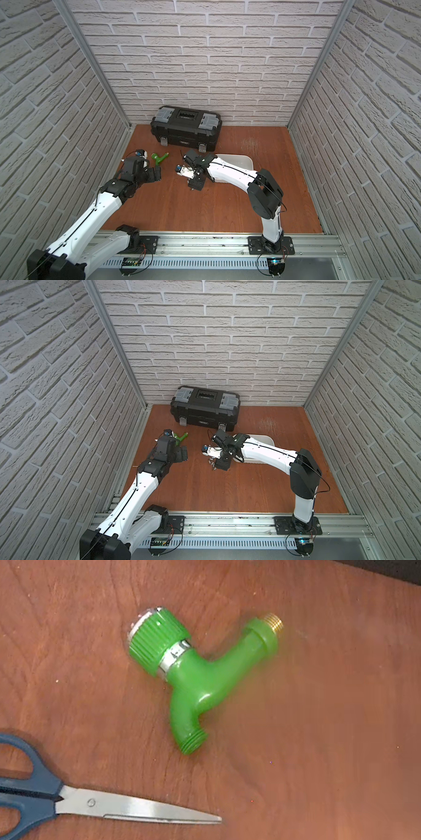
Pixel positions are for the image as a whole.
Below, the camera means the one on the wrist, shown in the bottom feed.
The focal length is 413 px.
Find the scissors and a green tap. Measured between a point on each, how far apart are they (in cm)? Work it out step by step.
Scissors: pixel (38, 802), depth ≈ 24.4 cm
Green tap: pixel (198, 670), depth ≈ 26.2 cm
Gap in the image plane ≈ 12.0 cm
Depth gap = 26.2 − 24.4 = 1.8 cm
Distance = √(gap in the image plane² + depth gap²) = √(12.0² + 1.8²) = 12.1 cm
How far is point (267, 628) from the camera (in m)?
0.275
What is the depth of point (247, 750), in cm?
27.4
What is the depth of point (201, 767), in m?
0.268
